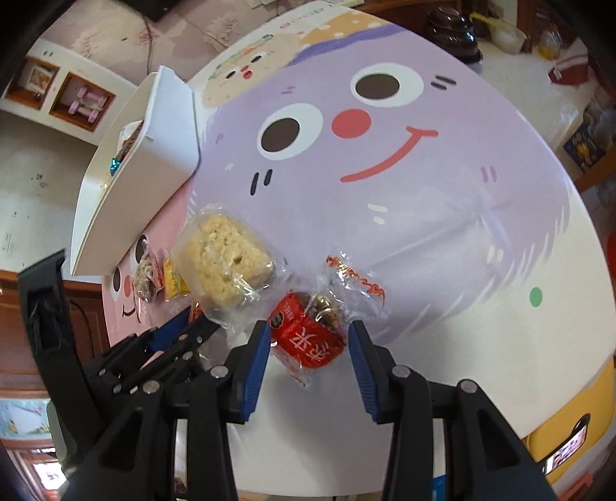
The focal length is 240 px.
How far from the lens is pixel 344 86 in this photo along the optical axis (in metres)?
0.166

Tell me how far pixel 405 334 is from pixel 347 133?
14.8cm

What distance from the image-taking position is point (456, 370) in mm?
112

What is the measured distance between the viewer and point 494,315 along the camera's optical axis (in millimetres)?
107

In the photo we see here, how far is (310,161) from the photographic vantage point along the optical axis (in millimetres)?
169

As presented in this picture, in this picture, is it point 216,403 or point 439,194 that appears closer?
point 216,403

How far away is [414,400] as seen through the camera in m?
0.061

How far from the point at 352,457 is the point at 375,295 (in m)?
0.123

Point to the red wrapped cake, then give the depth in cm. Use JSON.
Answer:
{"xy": [308, 339], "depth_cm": 12.3}

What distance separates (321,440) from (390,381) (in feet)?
0.364

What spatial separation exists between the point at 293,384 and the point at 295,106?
0.772 ft

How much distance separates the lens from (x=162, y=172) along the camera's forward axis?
7.71 inches

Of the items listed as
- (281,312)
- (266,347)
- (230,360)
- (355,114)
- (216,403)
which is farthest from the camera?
(355,114)

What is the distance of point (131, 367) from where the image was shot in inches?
5.09

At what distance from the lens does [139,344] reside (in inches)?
5.67

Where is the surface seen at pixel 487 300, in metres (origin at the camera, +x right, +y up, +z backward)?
(0.107, -0.021, -0.110)

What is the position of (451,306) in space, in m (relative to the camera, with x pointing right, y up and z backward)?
(0.084, -0.025, -0.120)

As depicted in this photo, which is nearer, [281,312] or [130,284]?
[281,312]
